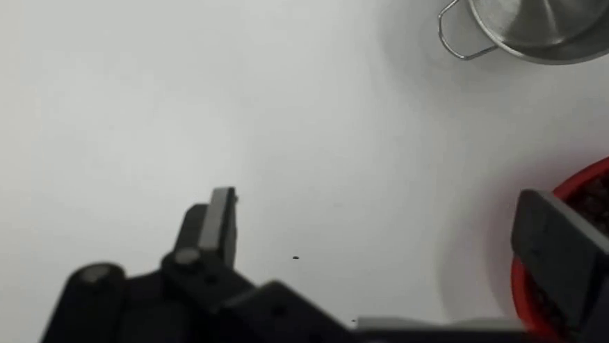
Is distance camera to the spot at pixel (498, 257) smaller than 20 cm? no
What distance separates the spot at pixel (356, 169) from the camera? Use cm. 38.7 cm
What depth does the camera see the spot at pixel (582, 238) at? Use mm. 134 mm
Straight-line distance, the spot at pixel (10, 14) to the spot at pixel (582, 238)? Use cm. 45.5 cm
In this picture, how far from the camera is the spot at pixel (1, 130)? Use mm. 452 mm
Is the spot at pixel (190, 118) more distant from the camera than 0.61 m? no
